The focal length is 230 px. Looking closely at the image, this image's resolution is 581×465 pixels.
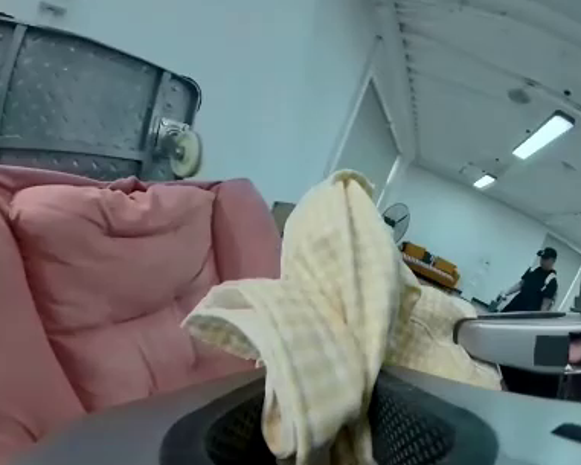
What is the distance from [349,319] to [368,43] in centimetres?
247.0

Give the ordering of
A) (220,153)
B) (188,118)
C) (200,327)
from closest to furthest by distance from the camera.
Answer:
(200,327) → (188,118) → (220,153)

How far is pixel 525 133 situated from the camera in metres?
1.967

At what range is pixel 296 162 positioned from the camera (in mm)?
1654

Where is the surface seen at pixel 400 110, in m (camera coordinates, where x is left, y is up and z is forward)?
(-1.643, 1.941, 3.141)

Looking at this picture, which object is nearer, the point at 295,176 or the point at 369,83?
the point at 295,176

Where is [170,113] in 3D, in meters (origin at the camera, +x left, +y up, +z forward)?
(0.372, 0.365, 0.646)

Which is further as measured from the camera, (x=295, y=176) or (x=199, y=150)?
(x=295, y=176)

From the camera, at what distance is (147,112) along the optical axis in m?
0.591

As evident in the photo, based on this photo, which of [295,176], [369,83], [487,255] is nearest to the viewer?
[295,176]

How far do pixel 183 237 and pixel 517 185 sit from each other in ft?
18.314

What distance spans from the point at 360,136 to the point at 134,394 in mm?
3068

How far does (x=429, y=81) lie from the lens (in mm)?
2301

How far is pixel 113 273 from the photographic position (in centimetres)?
30.8

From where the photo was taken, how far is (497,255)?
150.38 inches

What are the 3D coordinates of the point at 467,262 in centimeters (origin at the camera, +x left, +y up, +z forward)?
(-394.3, -62.6, 422.8)

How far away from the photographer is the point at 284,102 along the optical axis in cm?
128.3

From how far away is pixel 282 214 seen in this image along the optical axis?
1752 mm

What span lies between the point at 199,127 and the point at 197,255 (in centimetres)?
70.8

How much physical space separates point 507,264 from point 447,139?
305.6 cm

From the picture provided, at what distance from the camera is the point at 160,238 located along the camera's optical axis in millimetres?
385

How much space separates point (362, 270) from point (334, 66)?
6.205 ft

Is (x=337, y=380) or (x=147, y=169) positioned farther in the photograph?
(x=147, y=169)
